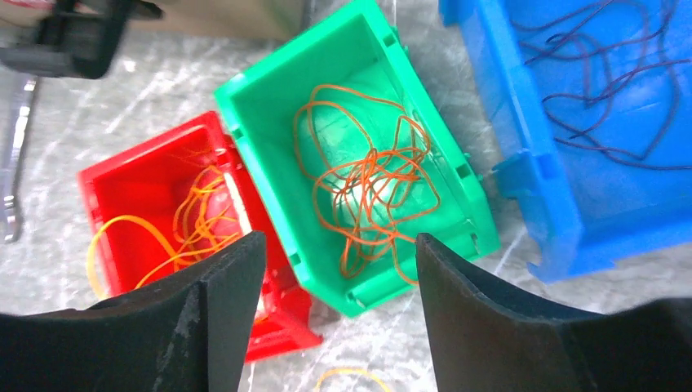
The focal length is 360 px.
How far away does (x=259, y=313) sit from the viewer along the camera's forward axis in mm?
229

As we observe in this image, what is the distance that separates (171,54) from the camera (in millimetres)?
333

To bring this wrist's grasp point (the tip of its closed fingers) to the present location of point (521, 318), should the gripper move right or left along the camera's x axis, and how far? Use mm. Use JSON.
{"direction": "right", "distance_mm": 34}

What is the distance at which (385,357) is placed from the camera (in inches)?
11.18

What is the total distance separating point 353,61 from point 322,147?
0.072 metres

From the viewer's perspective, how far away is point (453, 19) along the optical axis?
0.270m

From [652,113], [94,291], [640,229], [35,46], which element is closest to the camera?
[35,46]

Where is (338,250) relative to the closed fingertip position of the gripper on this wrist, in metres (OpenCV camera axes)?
(-0.005, 0.024, 0.124)

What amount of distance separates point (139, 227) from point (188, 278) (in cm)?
21.8

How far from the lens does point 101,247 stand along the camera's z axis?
250 mm

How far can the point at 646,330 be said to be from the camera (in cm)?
3.5

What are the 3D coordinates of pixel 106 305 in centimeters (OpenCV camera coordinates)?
(-5.2, 2.3, 7.4)

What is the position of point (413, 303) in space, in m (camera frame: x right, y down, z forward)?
(0.048, 0.086, 0.280)

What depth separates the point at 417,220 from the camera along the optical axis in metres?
0.277

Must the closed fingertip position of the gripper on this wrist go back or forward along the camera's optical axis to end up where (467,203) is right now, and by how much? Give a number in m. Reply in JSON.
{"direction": "forward", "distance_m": 0.055}

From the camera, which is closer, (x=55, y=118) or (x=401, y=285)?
(x=401, y=285)

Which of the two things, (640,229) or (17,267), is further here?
(17,267)

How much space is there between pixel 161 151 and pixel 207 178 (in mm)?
71

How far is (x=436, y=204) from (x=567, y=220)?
0.394 feet

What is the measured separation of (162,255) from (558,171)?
280 mm

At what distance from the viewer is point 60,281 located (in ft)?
1.169

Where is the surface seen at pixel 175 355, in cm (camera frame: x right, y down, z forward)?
(-3.7, 3.4, 7.3)

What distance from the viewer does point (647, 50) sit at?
24.3 centimetres

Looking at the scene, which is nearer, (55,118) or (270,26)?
(270,26)

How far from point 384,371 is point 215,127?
0.740 ft

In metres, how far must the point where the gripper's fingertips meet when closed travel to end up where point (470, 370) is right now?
0.081

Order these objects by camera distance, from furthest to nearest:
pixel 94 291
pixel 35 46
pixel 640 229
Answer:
1. pixel 94 291
2. pixel 640 229
3. pixel 35 46
